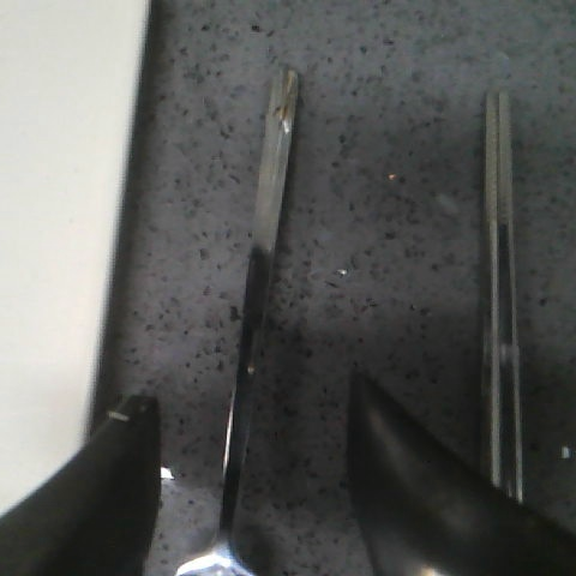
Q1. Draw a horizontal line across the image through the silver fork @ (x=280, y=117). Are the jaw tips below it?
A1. Yes.

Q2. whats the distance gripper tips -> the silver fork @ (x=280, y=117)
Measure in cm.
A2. Close to 10.3 cm.

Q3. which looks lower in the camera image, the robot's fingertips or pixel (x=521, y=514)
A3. Pixel (x=521, y=514) is lower in the camera image.

